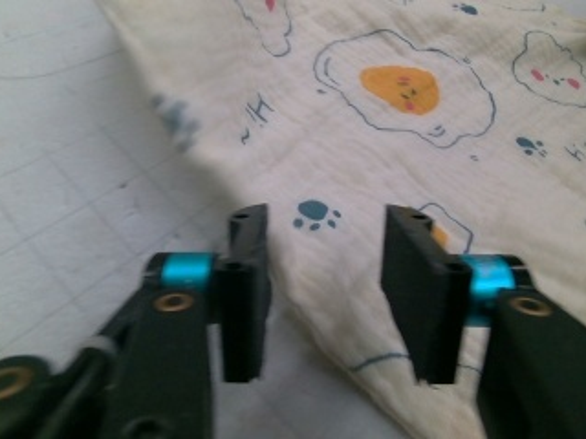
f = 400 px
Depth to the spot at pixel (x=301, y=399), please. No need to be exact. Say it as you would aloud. one hundred eight millimetres
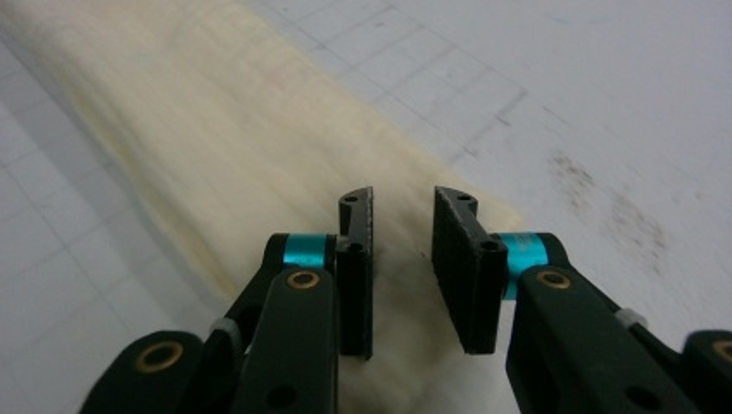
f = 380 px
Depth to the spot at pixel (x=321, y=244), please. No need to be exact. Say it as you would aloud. eighty millimetres
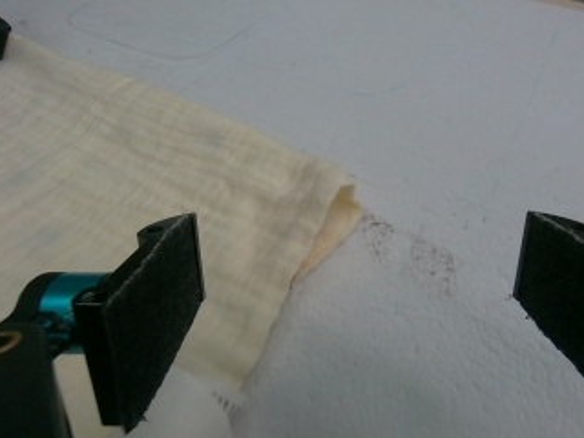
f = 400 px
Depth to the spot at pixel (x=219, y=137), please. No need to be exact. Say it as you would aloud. two hundred three millimetres
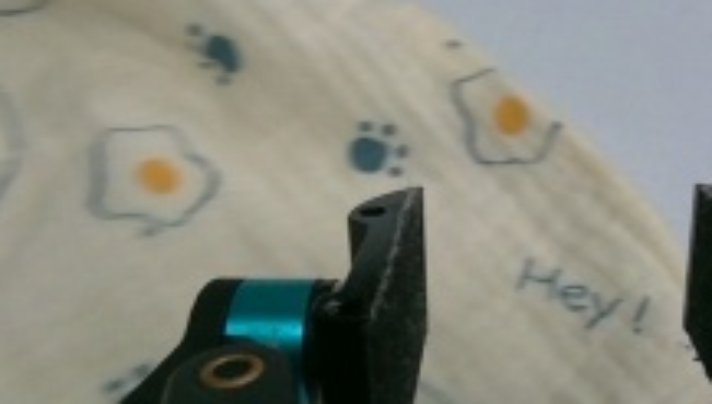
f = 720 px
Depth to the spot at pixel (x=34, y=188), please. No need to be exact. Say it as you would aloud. one hundred eighty-two millimetres
